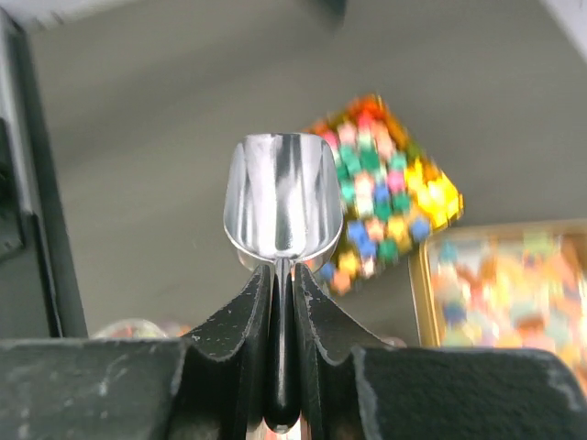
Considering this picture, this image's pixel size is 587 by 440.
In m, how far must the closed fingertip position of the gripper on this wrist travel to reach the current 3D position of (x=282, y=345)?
0.05

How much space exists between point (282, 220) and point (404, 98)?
37.2 centimetres

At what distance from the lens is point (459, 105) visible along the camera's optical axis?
458mm

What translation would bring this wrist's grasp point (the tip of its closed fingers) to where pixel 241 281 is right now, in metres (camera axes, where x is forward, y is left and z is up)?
(0.260, 0.055, -0.047)

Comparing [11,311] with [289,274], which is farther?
[11,311]

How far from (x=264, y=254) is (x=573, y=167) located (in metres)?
0.45

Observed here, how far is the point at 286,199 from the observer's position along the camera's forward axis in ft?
0.55

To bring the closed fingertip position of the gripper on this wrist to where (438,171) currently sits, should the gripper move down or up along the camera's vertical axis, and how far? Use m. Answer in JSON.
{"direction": "up", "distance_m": 0.077}

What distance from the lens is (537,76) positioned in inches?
18.32

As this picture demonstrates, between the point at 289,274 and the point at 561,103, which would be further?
the point at 561,103

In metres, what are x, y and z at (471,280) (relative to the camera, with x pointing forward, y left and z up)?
(0.388, -0.194, -0.062)

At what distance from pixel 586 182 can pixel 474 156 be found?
5.18 inches

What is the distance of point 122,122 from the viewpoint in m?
0.47

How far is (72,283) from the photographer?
420 millimetres

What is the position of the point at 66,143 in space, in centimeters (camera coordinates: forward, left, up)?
(47.1, 30.0, 10.5)

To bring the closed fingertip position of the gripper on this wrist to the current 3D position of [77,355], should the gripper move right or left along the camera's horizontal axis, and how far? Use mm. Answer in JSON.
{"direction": "left", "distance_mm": 16}

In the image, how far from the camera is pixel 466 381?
3.2 centimetres

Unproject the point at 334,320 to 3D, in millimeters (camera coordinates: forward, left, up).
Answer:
(88, -10, -24)

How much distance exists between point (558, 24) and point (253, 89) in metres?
0.43

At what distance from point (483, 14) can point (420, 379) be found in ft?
2.01

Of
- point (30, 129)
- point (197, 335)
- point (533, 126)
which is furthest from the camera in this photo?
point (30, 129)

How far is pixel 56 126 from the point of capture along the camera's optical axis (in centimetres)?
47.9

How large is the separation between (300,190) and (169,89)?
1.296 feet

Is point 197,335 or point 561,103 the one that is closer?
point 197,335

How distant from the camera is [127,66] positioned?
50.1 centimetres

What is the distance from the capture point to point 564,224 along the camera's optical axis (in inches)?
16.07

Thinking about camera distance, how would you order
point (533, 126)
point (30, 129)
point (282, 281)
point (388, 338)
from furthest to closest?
point (30, 129) → point (533, 126) → point (388, 338) → point (282, 281)
